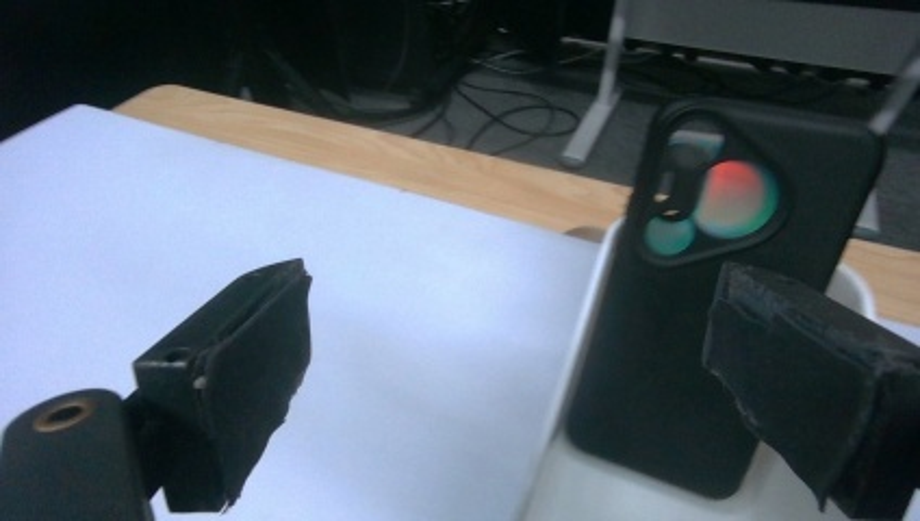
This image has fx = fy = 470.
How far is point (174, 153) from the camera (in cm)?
43.2
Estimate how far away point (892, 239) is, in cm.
119.5
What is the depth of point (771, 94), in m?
1.66
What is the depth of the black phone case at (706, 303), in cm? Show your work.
True span ≈ 16.2 cm
Edge pixels: (645, 471), (779, 109)
Apparent span = √((779 - 645)² + (471 - 109)²) = 386 px
Distance from the camera = focal length × true span / apparent span = 470 × 16.2 / 386 = 19.7 cm
